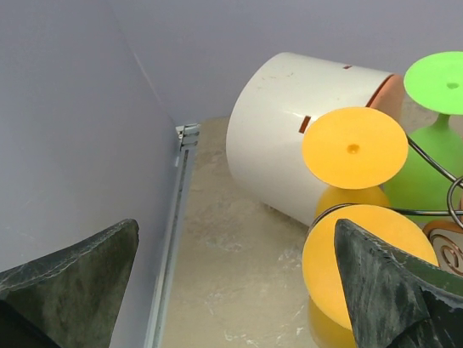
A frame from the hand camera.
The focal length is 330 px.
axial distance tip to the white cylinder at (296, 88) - 281mm
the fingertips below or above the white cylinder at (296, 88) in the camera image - below
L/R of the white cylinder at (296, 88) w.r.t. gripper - right
